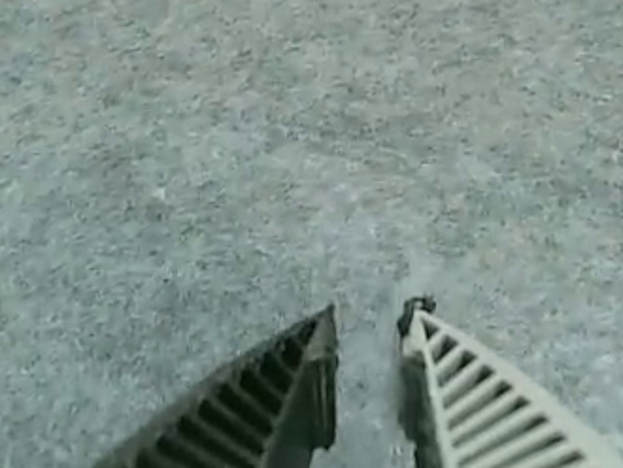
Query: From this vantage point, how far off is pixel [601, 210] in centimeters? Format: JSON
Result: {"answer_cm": 20.3}
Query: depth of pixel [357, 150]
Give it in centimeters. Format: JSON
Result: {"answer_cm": 23.0}
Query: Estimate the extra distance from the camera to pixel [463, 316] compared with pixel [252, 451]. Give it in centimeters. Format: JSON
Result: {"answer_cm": 9.3}
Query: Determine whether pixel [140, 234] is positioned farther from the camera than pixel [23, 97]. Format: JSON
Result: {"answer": false}
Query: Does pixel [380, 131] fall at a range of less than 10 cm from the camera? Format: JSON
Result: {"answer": false}
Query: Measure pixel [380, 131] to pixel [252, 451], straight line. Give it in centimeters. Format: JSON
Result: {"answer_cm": 14.1}
